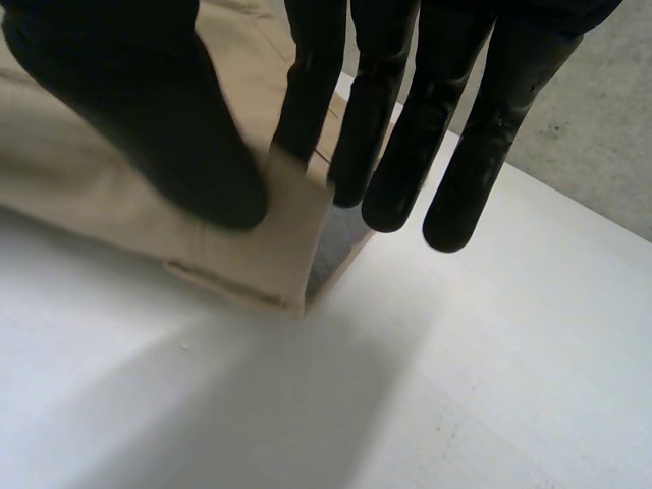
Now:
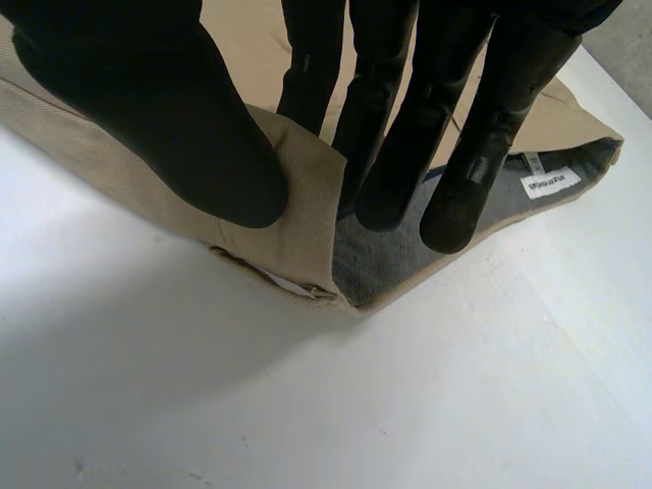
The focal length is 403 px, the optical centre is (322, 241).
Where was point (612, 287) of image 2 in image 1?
[582, 383]
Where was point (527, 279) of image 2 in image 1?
[492, 429]
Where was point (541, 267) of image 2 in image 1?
[501, 401]
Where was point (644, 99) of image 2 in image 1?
[514, 158]
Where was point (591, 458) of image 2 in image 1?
out of view
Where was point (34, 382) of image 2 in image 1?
out of view
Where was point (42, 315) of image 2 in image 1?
out of view
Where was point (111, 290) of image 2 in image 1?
out of view
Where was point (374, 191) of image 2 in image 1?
moved
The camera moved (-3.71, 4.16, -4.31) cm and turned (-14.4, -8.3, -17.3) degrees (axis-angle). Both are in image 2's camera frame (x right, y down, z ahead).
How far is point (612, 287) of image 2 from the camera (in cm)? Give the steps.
Same point in image 1: (582, 383)
Lens distortion: small
With the camera's turn undone = (582, 383) rotated by (14.4, 8.3, 17.3) degrees = (604, 365)
Disparity in y = 365 - 287 = 78 px
Pixels from centre = 365 - 241 = 124 px
Depth = (focal length * move down - pixels from centre * move ahead) / disparity = (403 * 4.16 - 124 * (-4.31)) / 78 = (1676.48 - (-534.44)) / 78 = 2210.92 / 78 = 28.3 cm
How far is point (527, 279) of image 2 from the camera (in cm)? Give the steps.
Same point in image 1: (492, 429)
Lens distortion: small
With the camera's turn undone = (492, 429) rotated by (14.4, 8.3, 17.3) degrees = (496, 373)
Disparity in y = 373 - 279 = 94 px
Pixels from centre = 373 - 241 = 132 px
Depth = (focal length * move down - pixels from centre * move ahead) / disparity = (403 * 4.16 - 132 * (-4.31)) / 94 = (1676.48 - (-568.92)) / 94 = 2245.4 / 94 = 23.9 cm
